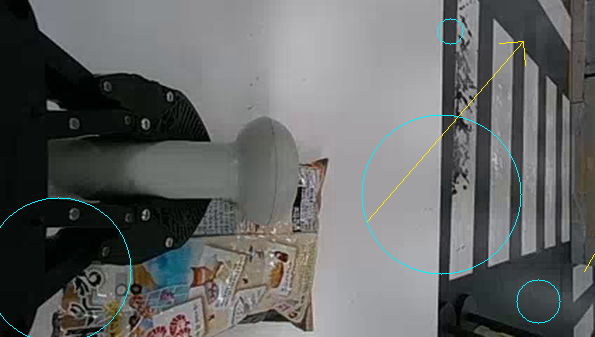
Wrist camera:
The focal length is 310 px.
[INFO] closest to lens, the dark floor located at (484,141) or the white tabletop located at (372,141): The white tabletop
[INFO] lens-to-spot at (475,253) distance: 246.2 centimeters
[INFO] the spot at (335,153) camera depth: 37.3 centimeters
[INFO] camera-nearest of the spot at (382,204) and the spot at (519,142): The spot at (382,204)
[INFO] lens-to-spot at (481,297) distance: 255.2 centimeters
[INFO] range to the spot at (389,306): 43.6 centimeters
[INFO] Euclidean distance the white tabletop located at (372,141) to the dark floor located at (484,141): 264.8 centimeters
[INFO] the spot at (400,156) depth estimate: 45.8 centimeters
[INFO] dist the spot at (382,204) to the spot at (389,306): 14.9 centimeters
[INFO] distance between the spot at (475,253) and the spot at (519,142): 152.9 centimeters
